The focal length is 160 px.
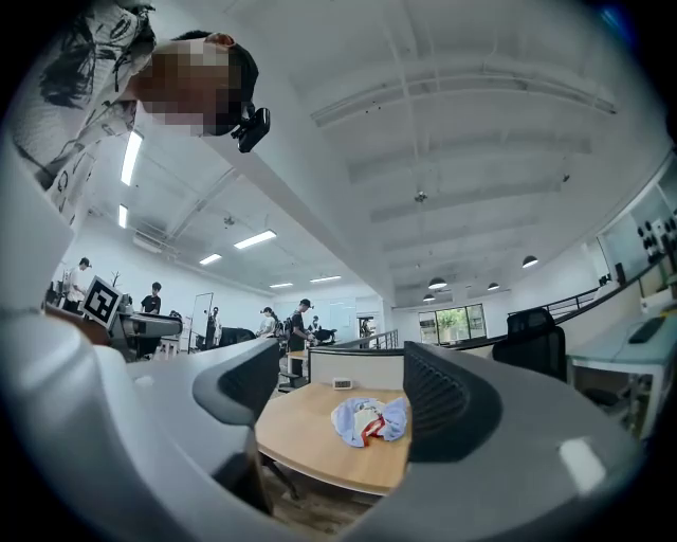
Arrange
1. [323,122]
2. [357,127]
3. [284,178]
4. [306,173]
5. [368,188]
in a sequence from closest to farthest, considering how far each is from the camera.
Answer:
[284,178], [306,173], [323,122], [357,127], [368,188]

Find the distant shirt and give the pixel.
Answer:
(371,418)

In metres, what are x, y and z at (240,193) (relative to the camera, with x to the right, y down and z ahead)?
(-1.880, -1.383, 2.654)

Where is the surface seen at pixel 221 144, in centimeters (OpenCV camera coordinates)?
(-70.7, -73.0, 70.2)

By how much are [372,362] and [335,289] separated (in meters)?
5.17

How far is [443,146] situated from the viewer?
193.0 centimetres

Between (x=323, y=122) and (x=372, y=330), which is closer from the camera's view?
(x=323, y=122)

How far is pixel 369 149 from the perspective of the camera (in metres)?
2.15

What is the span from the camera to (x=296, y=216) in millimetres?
1431

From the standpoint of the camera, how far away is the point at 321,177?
5.469 ft

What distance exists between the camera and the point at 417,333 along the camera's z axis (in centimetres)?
498.7

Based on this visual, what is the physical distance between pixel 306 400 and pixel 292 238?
392.4 centimetres

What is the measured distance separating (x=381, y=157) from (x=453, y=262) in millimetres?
4572

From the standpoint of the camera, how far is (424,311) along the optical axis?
17.107 ft

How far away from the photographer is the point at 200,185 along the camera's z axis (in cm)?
224.8

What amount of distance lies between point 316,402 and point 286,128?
2053 millimetres

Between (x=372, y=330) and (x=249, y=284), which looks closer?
(x=372, y=330)

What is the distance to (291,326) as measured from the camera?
277.9cm
